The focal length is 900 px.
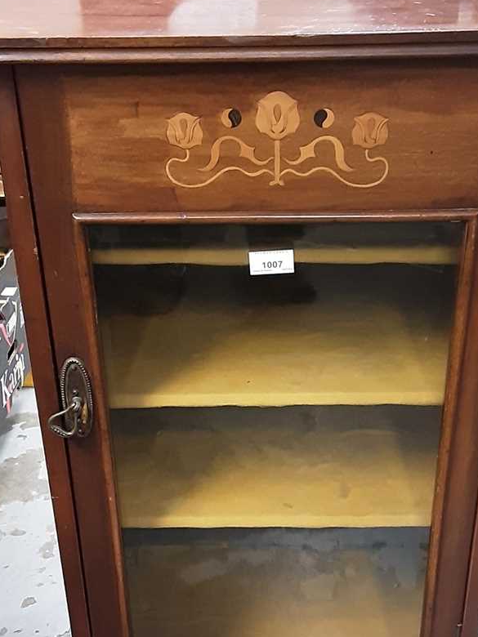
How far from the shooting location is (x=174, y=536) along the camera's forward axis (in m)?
1.24

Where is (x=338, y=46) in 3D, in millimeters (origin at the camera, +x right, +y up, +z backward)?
(91, 249, -841)

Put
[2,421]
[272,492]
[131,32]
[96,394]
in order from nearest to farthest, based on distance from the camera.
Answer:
[131,32] < [96,394] < [272,492] < [2,421]

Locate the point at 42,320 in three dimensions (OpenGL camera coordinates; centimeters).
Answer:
(-22, 0, -100)

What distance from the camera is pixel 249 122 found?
0.90 metres

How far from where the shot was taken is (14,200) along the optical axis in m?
0.93

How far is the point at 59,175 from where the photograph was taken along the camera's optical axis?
3.02ft

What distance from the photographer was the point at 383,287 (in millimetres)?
1127

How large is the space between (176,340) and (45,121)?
0.36 metres

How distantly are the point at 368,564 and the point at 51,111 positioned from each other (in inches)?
31.0

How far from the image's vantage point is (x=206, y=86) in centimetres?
88

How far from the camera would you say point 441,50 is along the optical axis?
2.76 ft

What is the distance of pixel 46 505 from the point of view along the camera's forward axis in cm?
193

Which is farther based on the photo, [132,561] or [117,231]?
[132,561]

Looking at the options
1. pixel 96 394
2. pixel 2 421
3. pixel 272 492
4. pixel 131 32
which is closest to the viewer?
pixel 131 32

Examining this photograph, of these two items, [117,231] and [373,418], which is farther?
[373,418]

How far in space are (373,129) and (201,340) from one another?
0.38m

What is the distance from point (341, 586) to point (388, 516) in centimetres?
18

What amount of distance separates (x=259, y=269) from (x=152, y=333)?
191 mm

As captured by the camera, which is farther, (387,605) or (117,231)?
(387,605)

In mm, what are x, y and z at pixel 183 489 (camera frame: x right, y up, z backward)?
(-77, -236, -1227)

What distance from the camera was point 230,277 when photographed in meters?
1.08

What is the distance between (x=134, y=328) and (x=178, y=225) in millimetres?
191
